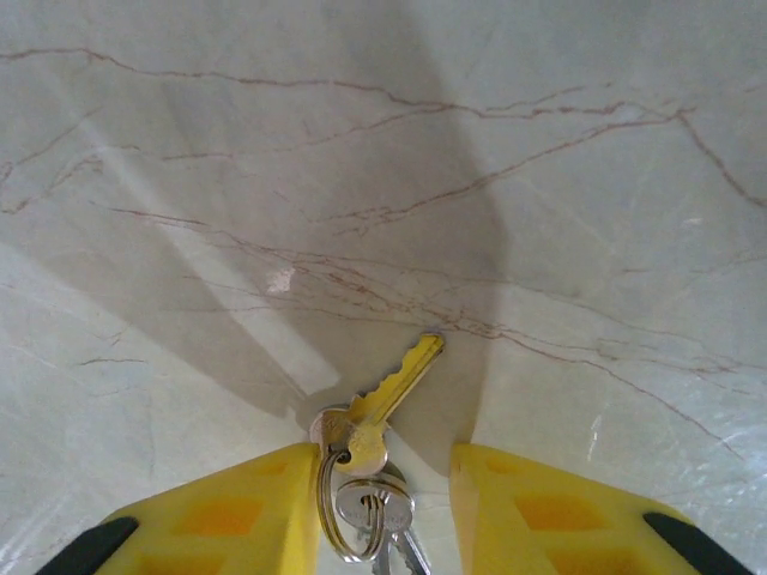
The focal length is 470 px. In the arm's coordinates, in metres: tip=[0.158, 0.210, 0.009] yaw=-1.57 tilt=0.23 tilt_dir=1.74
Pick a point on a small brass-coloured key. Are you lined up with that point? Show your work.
Small brass-coloured key: at (393, 389)
Going straight down, the gripper lands at: (385, 466)
Offset right in the image ≈ 0.001 m
Offset up in the image ≈ 0.020 m
Image right, in the arm's axes = (cos(yaw), sin(yaw)) = (cos(-1.57), sin(-1.57)) = (0.001, -1.000)
Image up, in the arm's axes = (-sin(yaw), cos(yaw)) = (1.000, 0.001)
Move = offset right × image right + offset up × image up = 0.001 × (0.001, -1.000) + 0.020 × (1.000, 0.001) = (0.020, -0.001) m
Target = tip + move = (0.158, 0.210) + (0.020, -0.001) = (0.178, 0.209) m
Distance to move = √(0.020² + (-0.001)²) = 0.02002 m
Lined up (within 0.02 m)? 0.02002 ≥ 0.02, so no
